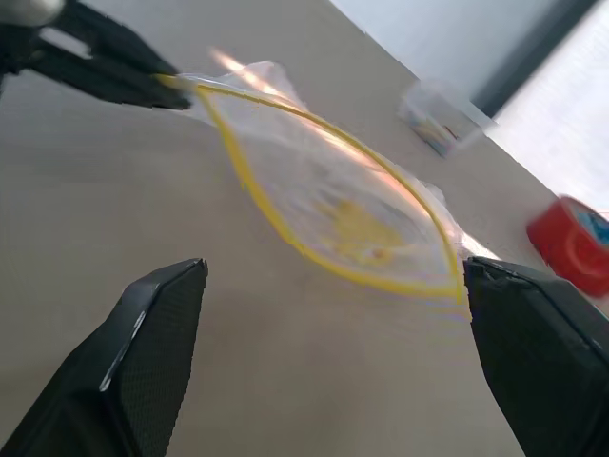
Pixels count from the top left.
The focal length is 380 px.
Question: Tell me the distance between the spot at pixel (138,104) and the spot at pixel (169,270). [cm]
Answer: Approximately 14.5 cm.

Question: How far off is the spot at pixel (47,74) from the spot at pixel (58,51), in cm?
Answer: About 1.3 cm, straight-line.

Question: Estimate how far from the lens the spot at pixel (573,119) is. [cm]
Answer: 72.6 cm, roughly.

